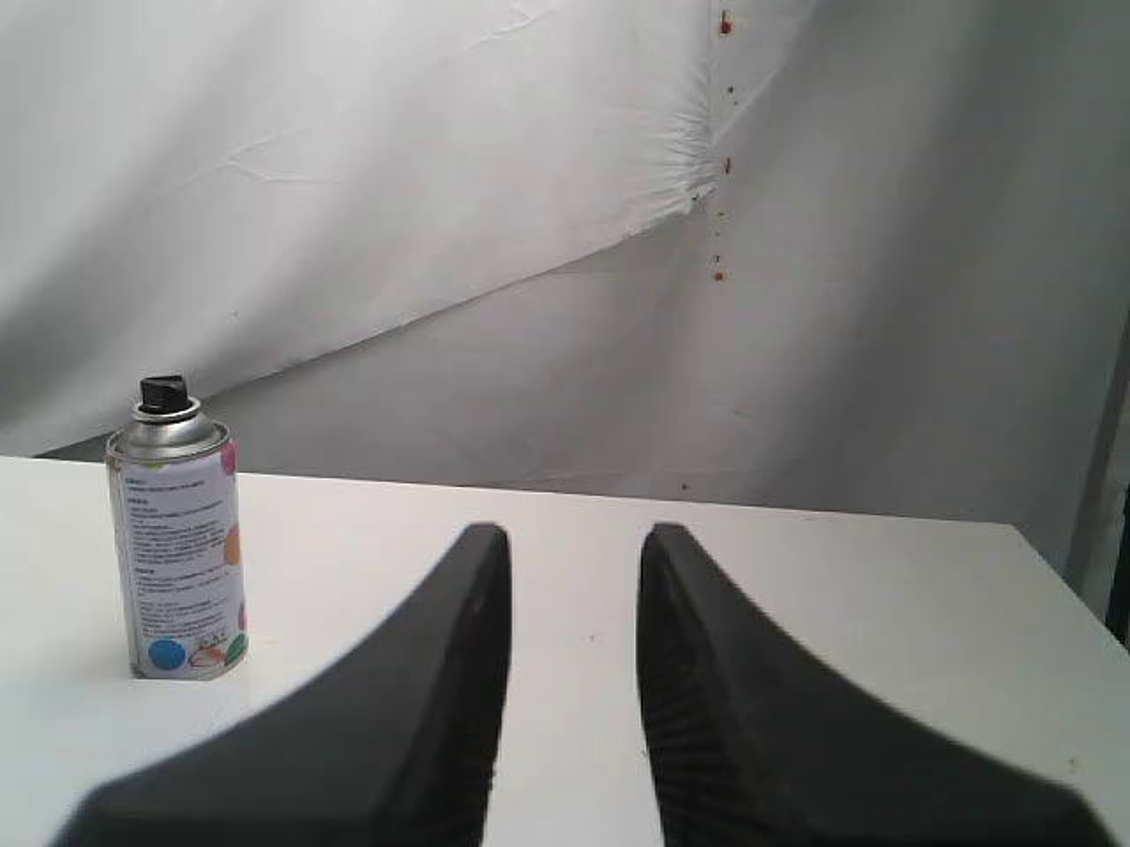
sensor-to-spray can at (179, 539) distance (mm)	444
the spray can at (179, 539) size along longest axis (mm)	163
